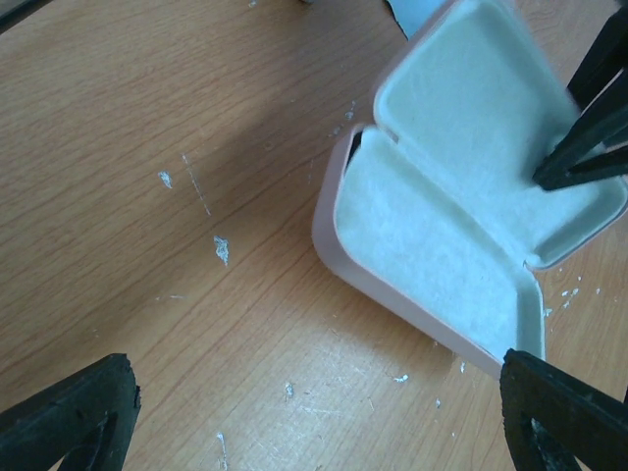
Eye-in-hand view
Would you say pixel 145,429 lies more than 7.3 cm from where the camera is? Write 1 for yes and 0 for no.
1
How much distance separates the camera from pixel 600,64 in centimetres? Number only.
18.1
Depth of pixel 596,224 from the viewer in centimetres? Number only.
22.3
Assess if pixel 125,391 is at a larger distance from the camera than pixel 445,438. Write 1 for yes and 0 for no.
0
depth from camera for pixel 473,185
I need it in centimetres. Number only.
20.3
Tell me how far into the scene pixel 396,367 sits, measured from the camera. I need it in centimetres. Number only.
21.0
